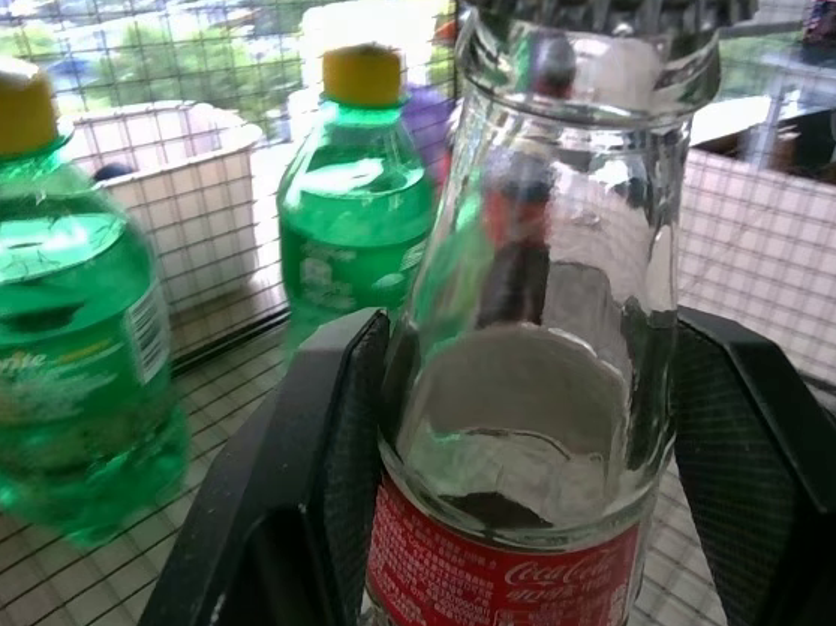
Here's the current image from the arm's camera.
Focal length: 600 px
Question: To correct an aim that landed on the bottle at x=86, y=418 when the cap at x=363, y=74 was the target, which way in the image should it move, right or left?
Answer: right

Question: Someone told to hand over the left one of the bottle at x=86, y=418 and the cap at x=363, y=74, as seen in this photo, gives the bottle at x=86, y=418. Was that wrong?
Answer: no

